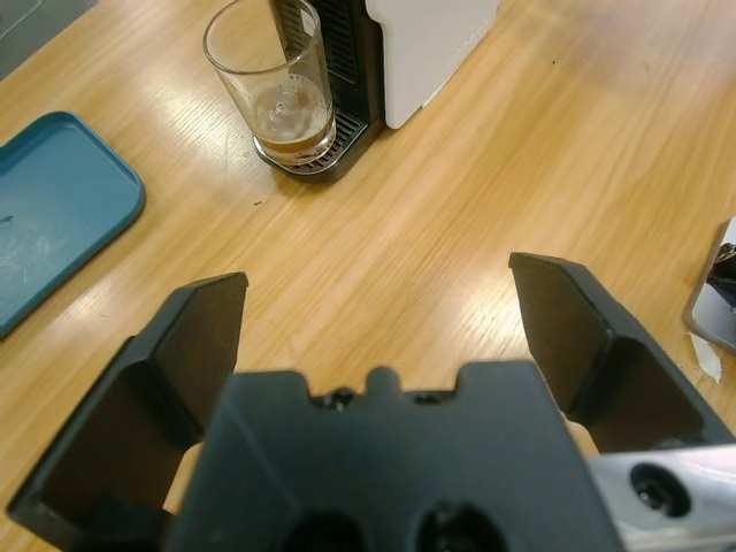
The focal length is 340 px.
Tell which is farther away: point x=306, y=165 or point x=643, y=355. Point x=306, y=165.
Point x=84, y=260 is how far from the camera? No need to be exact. Roughly 278 mm.
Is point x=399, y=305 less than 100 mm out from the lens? No.
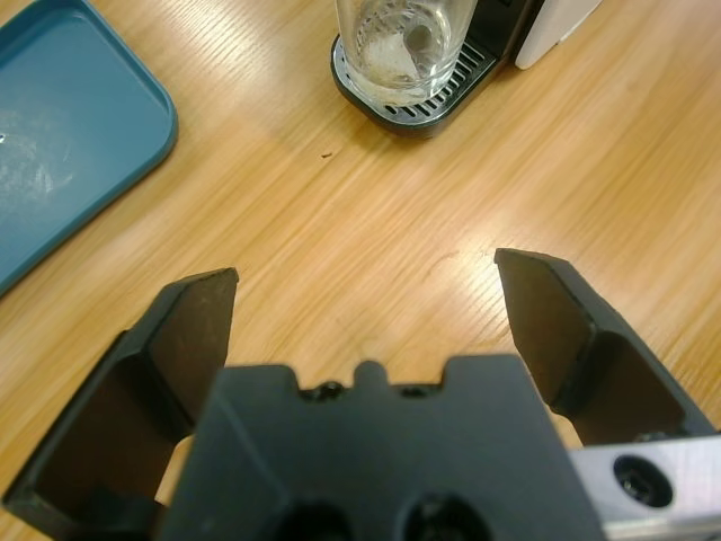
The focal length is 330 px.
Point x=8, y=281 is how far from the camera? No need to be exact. Roughly 199 mm.
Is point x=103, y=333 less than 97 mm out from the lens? No.
